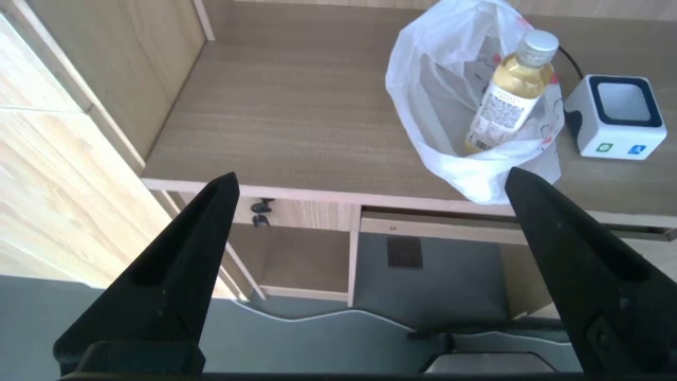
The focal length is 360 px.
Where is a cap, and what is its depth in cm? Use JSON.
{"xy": [540, 43], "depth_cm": 37.7}
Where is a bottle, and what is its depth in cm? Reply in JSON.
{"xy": [520, 79], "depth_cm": 40.4}
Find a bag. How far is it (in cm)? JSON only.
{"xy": [457, 41], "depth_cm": 59.2}
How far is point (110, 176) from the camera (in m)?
0.52
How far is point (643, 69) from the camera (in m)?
0.63
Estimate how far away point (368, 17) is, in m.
0.72
